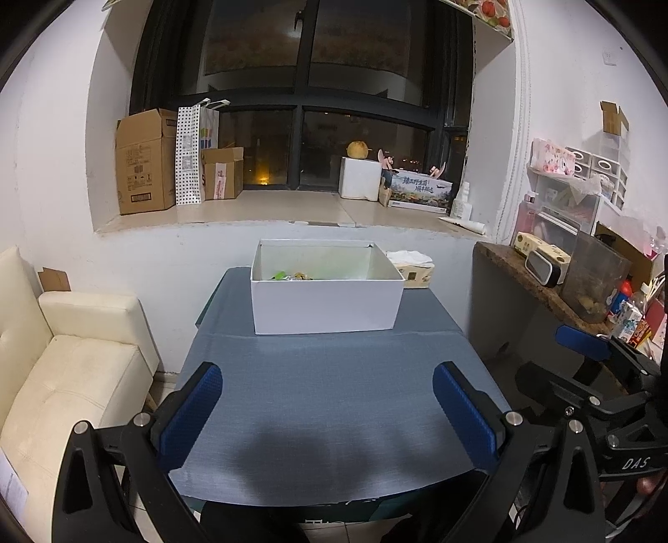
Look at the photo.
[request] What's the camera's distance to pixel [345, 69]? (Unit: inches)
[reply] 35.2 inches
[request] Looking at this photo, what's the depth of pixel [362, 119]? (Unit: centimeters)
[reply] 104.9 centimeters
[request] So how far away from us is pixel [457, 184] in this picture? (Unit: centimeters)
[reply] 101.0 centimeters
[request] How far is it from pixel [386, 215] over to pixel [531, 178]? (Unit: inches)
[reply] 24.9 inches
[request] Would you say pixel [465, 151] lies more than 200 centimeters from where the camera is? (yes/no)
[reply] No
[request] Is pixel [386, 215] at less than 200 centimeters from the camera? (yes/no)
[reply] Yes
